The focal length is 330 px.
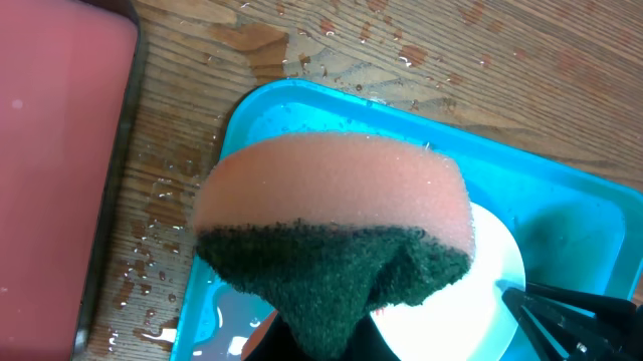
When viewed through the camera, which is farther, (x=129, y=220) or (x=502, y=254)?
(x=502, y=254)

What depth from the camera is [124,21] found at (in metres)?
0.209

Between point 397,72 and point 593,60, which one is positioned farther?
point 593,60

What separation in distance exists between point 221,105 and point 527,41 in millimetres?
262

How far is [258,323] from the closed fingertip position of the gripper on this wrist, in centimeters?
19.0

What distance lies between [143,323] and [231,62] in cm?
20.7

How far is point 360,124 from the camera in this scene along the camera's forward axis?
0.833ft

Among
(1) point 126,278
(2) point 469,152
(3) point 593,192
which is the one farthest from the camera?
(3) point 593,192

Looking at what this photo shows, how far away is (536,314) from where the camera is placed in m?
0.268

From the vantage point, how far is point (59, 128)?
8.34 inches

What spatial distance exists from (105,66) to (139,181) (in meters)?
0.078

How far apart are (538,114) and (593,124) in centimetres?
6.4

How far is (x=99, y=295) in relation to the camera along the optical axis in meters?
0.237

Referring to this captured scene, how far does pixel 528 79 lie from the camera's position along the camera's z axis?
0.284m

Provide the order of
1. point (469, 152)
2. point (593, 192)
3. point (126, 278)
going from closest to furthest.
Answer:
1. point (126, 278)
2. point (469, 152)
3. point (593, 192)

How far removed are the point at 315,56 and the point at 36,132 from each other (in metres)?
0.194

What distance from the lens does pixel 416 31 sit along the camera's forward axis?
25.7 centimetres

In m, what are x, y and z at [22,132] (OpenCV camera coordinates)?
(-0.193, -0.031, 0.208)

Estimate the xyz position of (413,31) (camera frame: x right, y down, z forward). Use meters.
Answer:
(0.072, -0.119, 0.256)

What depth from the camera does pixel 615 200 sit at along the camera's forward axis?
31.3 centimetres

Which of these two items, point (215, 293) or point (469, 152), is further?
point (469, 152)

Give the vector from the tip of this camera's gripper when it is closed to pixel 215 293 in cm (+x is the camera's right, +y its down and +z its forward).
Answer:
(-8.2, 5.3, 15.6)

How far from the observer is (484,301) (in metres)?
0.300

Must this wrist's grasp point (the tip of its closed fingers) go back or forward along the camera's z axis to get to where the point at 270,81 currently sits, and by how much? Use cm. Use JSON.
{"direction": "forward", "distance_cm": 14.5}

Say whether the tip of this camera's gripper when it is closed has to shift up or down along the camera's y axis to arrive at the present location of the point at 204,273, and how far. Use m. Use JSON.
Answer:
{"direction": "down", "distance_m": 0.035}

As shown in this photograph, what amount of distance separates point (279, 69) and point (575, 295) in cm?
29.8

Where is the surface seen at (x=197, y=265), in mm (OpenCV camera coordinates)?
(-91, 61, 237)
